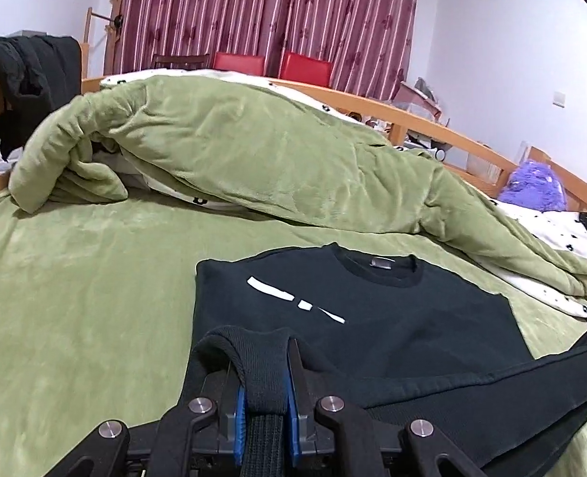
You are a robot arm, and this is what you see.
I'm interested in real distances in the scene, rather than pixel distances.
Next, the distance between point 402,465 and point 105,48.
roughly 269.8 centimeters

Distance of point 270,96 relative to point 474,181?
roughly 106.7 centimeters

Identify whichever of point 402,465 and point 105,48 lies farther from the camera.
point 105,48

Verify: point 474,181 has smaller depth from the camera than point 460,287. Return a boolean.
false

Which lies at a shorter distance from the camera: point 270,96 or point 118,229?
point 118,229

